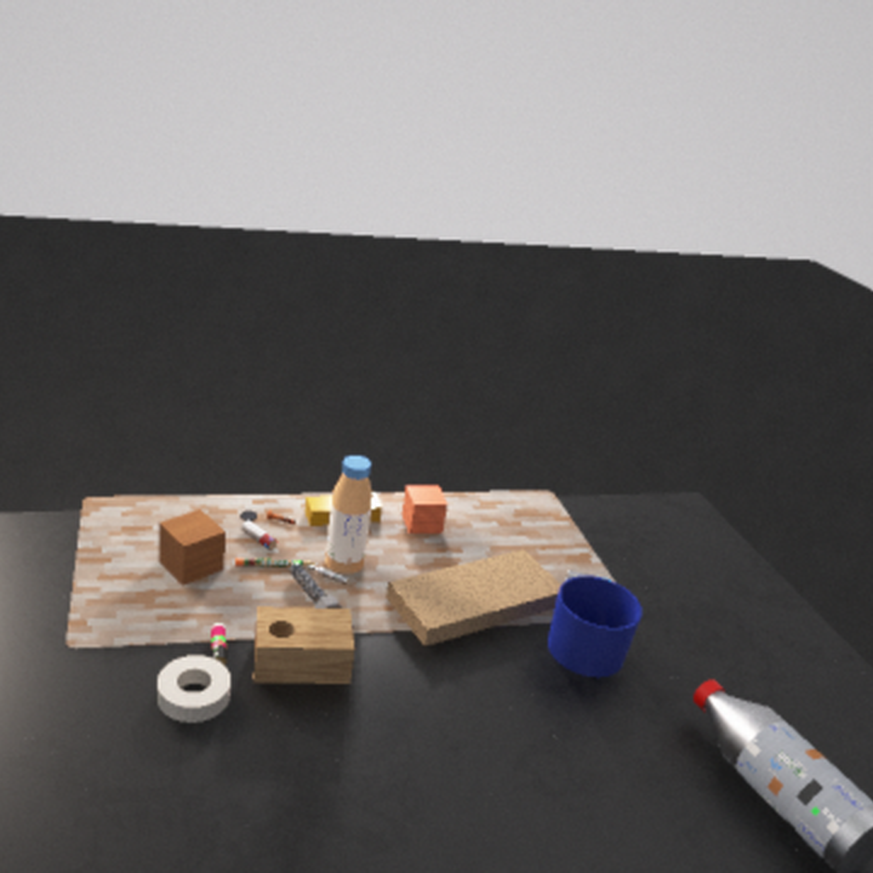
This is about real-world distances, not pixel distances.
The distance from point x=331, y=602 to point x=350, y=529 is 94 millimetres.
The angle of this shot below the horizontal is 27 deg.
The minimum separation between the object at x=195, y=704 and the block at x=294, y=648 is 25 millimetres.
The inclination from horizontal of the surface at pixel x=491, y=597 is 2 deg.
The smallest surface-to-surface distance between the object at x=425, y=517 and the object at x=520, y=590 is 89 millimetres.
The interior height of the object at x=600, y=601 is 64 millimetres.
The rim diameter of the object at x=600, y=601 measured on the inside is 83 millimetres.
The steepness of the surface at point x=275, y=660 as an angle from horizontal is 89 deg.
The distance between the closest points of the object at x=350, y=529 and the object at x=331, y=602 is 37 millimetres.
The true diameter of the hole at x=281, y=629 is 26 millimetres.
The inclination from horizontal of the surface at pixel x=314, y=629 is 0 deg.
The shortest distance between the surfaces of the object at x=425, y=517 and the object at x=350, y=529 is 85 millimetres.
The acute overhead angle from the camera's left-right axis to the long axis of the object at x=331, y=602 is 55 deg.
